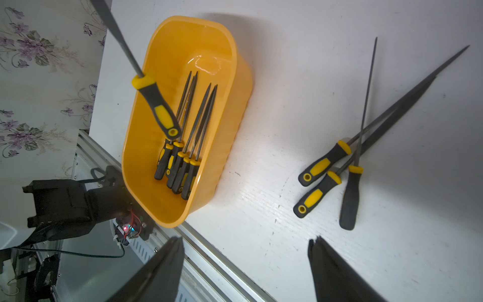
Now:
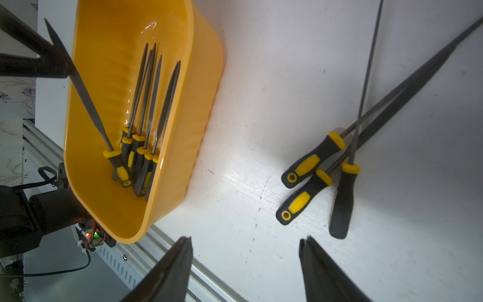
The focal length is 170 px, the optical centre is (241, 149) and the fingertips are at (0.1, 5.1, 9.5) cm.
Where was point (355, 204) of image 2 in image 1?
[361, 200]
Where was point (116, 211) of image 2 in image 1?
[159, 203]
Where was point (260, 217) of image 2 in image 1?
[279, 213]
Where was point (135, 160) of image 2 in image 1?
[174, 163]
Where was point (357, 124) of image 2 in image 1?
[360, 134]
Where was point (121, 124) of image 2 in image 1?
[164, 134]
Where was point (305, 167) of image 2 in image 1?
[318, 169]
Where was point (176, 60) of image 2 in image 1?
[213, 84]
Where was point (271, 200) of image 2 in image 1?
[289, 198]
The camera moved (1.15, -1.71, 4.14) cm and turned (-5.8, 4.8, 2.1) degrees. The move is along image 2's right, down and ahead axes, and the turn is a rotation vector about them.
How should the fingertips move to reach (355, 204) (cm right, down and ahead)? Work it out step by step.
Match in image 1: (361, 200)
Lens distortion: small
Corrected for the turn = (361, 200) rotated by (5.8, -4.8, -2.1) degrees = (340, 176)
Parallax in y = 176 - 204 = -28 px
Pixels from centre = 176 - 149 = 27 px
Depth = (focal length * move down - pixels from centre * move ahead) / parallax = (170 * (-1.71) - 27 * 4.14) / (-28) = (-290.7 - 111.78) / (-28) = -402.48 / (-28) = 14.4 cm
Right of the camera ≈ 9.7 cm
Down from the camera ≈ 4.3 cm
From the fingertips = (right, down, depth) - fingertips = (9.7, 4.3, 14.4) - (0.1, 5.1, 9.5) = (9.6, -0.8, 4.9) cm
Between the fingers? no
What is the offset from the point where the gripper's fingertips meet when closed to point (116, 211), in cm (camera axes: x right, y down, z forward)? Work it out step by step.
Match in image 1: (159, 203)
Lens distortion: small
Corrected for the turn = (159, 203) rotated by (5.8, -4.8, -2.1) degrees = (145, 190)
Parallax in x = 145 - 116 = 29 px
Pixels from centre = 145 - 241 = -96 px
Depth = (focal length * move right - pixels from centre * move ahead) / parallax = (170 * 1.15 - (-96) * 4.14) / 29 = (195.5 - (-397.44)) / 29 = 592.94 / 29 = 20.4 cm
Right of the camera ≈ -15.1 cm
Down from the camera ≈ 6.9 cm
From the fingertips = (right, down, depth) - fingertips = (-15.1, 6.9, 20.4) - (0.1, 5.1, 9.5) = (-15.2, 1.8, 10.9) cm
Between the fingers? no
